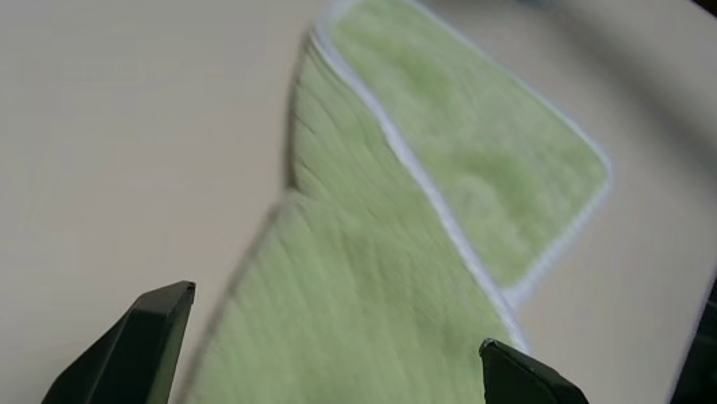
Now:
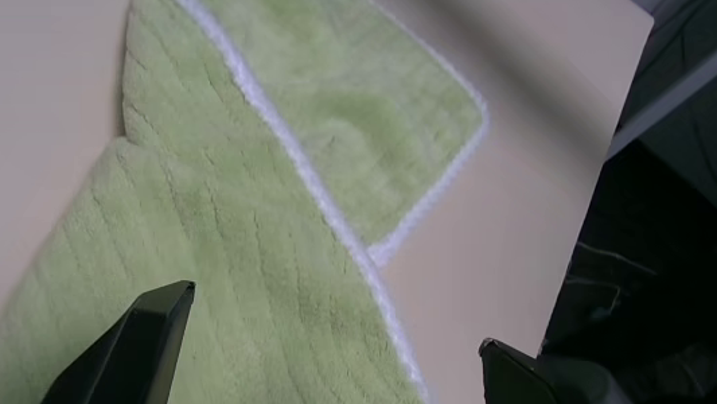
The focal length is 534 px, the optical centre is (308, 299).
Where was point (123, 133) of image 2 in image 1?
[295, 187]
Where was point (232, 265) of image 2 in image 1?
[386, 302]
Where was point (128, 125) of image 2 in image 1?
[301, 181]
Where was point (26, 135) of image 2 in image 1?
[226, 188]
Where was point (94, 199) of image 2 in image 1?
[278, 242]
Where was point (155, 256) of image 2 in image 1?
[326, 291]
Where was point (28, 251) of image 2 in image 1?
[230, 282]
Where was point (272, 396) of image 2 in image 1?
out of view
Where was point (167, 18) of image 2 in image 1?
[333, 90]
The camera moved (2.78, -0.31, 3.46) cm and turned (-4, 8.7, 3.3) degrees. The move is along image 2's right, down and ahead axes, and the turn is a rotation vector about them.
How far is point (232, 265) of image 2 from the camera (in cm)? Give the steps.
In image 1: (386, 302)
Lens distortion: small
Corrected for the turn = (386, 302) rotated by (4, -8.7, -3.3) degrees = (303, 263)
Disparity in x = 303 - 232 = 71 px
Pixels from centre = 303 - 308 = -5 px
Depth = (focal length * move right - pixels from centre * move ahead) / disparity = (534 * 2.78 - (-5) * 3.46) / 71 = (1484.52 - (-17.3)) / 71 = 1501.82 / 71 = 21.2 cm
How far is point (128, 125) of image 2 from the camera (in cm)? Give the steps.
In image 1: (301, 181)
Lens distortion: small
Corrected for the turn = (301, 181) rotated by (4, -8.7, -3.3) degrees = (210, 142)
Disparity in x = 210 - 128 = 82 px
Pixels from centre = 210 - 308 = -98 px
Depth = (focal length * move right - pixels from centre * move ahead) / disparity = (534 * 2.78 - (-98) * 3.46) / 82 = (1484.52 - (-339.08)) / 82 = 1823.6 / 82 = 22.2 cm
